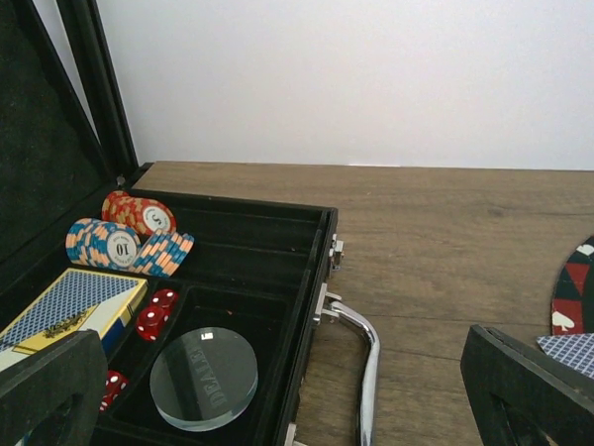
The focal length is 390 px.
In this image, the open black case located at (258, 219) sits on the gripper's left.
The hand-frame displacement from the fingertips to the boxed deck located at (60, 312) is 14.2 centimetres left, 9.0 centimetres down and 12.4 centimetres forward.
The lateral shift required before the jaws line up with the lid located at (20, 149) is 18.8 centimetres left.
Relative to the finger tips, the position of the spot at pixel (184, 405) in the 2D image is lower.
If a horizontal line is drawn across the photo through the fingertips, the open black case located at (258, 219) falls above it.
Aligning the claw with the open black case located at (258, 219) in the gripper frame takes 2.0 centimetres left and 7.3 centimetres down.
